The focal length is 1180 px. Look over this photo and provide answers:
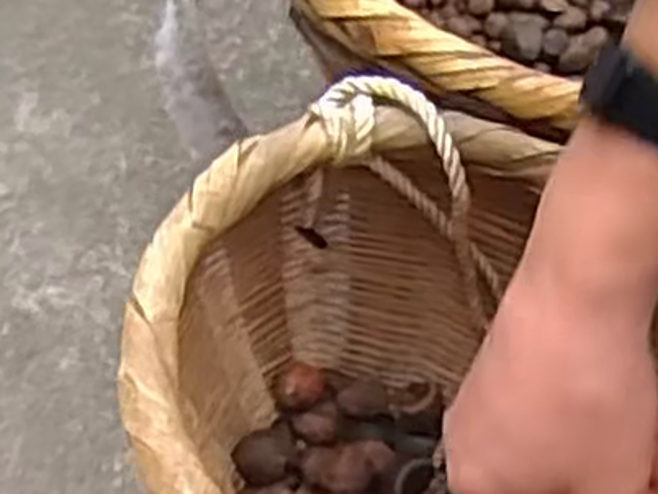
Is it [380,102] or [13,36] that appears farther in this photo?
[13,36]

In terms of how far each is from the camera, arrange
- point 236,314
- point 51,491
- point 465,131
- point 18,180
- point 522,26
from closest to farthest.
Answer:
point 465,131, point 236,314, point 522,26, point 51,491, point 18,180

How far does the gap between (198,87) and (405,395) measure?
15.7 cm

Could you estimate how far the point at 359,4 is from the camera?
43.5 cm

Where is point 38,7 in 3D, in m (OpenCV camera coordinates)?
(-0.198, -0.164, 0.856)

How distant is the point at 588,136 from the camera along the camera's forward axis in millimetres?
321

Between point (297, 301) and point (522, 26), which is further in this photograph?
point (522, 26)

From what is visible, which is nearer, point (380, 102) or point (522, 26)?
point (380, 102)

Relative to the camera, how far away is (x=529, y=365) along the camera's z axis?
34.3cm

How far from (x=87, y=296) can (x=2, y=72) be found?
178mm

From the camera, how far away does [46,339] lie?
763 mm

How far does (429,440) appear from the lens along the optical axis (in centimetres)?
50.9

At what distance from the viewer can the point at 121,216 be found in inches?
30.66

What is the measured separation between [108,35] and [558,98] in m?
0.495

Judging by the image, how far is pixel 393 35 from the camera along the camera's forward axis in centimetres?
42.9

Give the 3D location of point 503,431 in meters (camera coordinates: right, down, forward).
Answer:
(0.053, 0.056, 0.353)

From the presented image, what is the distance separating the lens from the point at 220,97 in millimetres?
515

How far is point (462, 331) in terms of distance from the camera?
50.1 cm

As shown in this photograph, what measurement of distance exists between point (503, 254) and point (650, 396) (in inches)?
5.50

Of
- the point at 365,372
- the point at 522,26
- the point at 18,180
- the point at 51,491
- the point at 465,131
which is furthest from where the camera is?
the point at 18,180

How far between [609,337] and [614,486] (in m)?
0.050

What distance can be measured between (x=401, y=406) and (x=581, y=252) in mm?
192

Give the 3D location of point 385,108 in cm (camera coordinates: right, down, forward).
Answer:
(2.0, -4.7, 41.3)
